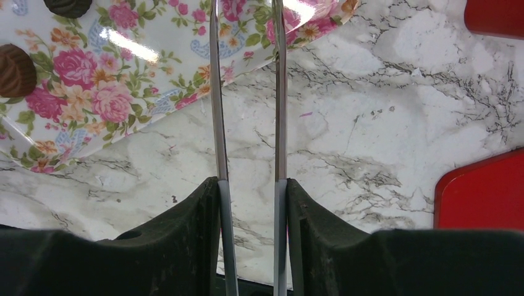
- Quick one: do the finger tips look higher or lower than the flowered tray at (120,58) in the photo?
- lower
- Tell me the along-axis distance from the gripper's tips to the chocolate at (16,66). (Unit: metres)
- 0.077 metres
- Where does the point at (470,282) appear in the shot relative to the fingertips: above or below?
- below
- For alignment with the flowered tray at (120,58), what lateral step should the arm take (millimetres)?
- 101 millimetres left
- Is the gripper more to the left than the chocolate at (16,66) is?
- no
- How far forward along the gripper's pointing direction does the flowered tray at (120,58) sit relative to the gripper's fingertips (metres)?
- 0.097 metres
